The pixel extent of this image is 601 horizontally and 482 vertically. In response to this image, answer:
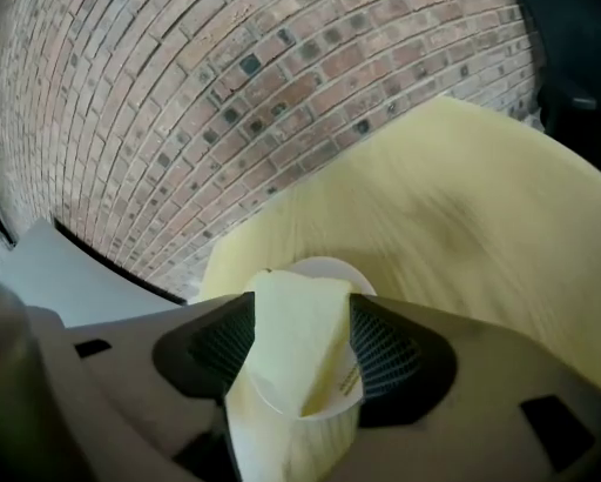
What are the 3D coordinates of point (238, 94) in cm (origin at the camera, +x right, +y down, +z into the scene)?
(-15.7, -36.1, 34.1)

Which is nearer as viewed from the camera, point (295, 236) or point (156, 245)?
point (295, 236)

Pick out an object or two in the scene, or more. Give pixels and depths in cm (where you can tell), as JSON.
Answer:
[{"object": "plate", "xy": [335, 265], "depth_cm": 19.1}, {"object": "bread", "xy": [285, 323]}]

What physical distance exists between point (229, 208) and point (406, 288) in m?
0.619

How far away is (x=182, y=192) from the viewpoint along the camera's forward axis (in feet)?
1.801

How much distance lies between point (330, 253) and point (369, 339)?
0.140 metres

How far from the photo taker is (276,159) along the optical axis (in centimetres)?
49.3

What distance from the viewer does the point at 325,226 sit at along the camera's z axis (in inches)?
9.79

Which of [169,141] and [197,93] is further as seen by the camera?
[169,141]

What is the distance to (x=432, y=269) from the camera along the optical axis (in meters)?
0.138

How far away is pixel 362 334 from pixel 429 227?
0.129 metres

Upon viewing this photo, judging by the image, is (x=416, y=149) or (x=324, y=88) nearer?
(x=416, y=149)

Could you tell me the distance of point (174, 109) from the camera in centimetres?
34.0

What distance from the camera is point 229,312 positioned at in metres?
0.077

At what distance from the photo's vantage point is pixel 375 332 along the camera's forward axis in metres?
0.081

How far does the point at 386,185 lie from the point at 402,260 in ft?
0.357

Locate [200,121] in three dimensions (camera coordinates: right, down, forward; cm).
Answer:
(-27.9, -31.8, 37.9)

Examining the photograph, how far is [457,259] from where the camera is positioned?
0.127 meters
